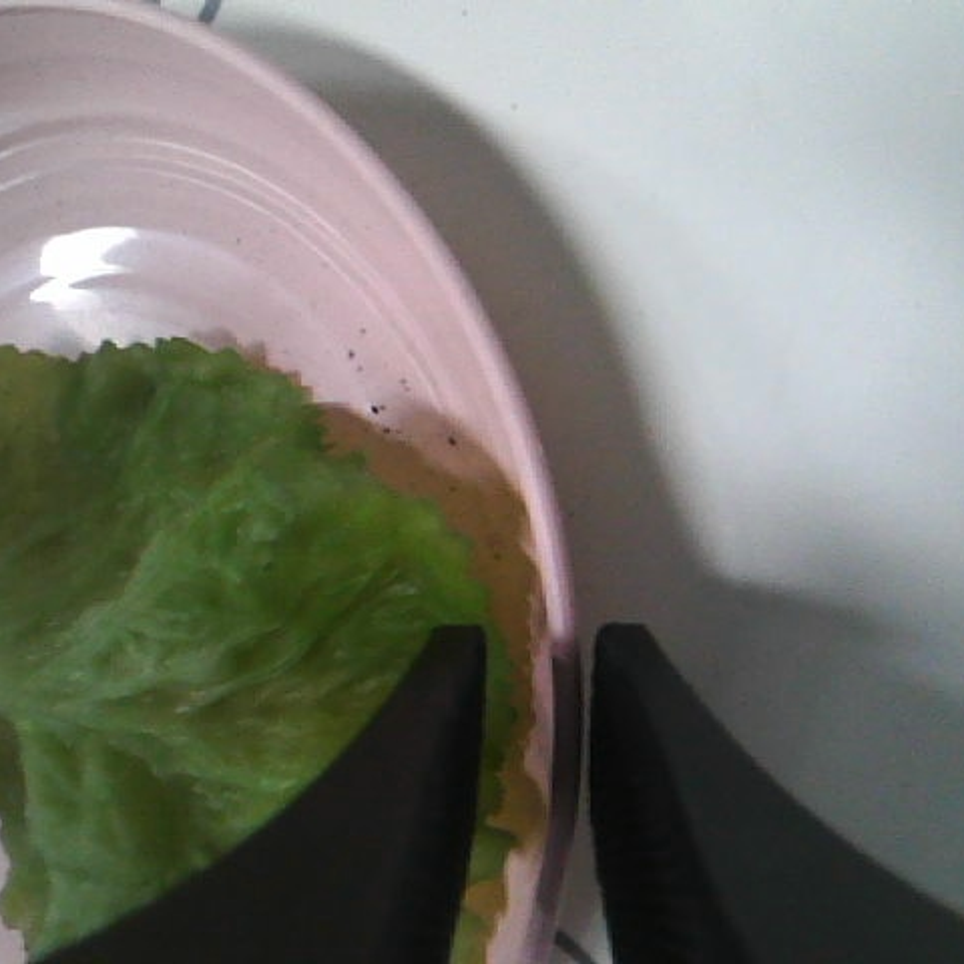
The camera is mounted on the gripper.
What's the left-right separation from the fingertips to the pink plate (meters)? 0.072 m to the left
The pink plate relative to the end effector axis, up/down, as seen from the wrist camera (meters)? 0.054 m up
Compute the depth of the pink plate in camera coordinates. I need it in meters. around 0.170 m
